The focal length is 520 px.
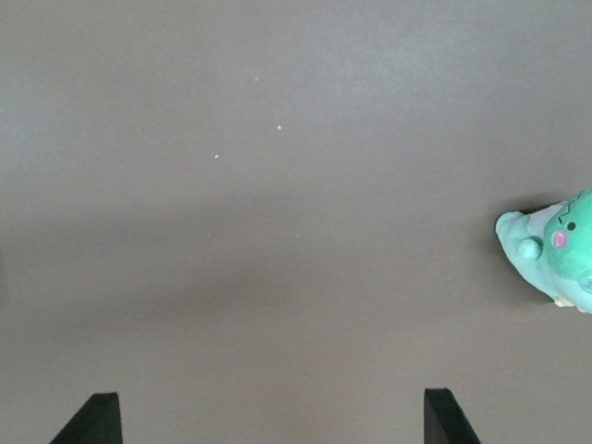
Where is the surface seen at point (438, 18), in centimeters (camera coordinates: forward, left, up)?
(57.7, -16.1, 23.2)

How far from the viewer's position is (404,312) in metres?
0.647

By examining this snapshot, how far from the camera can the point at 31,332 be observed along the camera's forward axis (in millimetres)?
671

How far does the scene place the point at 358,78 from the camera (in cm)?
59.3

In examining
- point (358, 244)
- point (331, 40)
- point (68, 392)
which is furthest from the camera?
point (68, 392)

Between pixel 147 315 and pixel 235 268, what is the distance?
0.425 ft

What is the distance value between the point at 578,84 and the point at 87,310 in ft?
2.152

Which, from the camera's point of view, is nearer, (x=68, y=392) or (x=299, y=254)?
(x=299, y=254)

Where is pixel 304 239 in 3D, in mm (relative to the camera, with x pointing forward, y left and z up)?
(633, -11, -21)

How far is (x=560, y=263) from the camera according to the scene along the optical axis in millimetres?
484

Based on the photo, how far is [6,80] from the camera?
0.608 m

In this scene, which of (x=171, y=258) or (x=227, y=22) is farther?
(x=171, y=258)

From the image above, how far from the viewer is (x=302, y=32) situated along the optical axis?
585mm

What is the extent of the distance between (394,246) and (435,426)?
0.496 metres

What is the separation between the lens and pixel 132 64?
0.599m

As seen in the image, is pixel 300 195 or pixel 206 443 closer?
pixel 300 195

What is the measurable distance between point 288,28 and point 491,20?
0.757 feet

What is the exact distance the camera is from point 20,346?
0.675 meters

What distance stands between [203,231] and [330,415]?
29.2 cm

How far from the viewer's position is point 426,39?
22.91 inches

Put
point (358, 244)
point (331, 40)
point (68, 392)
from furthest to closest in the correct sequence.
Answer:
point (68, 392) → point (358, 244) → point (331, 40)

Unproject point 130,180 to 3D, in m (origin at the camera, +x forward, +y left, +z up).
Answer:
(0.627, 0.201, 0.050)

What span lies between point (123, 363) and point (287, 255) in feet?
0.848
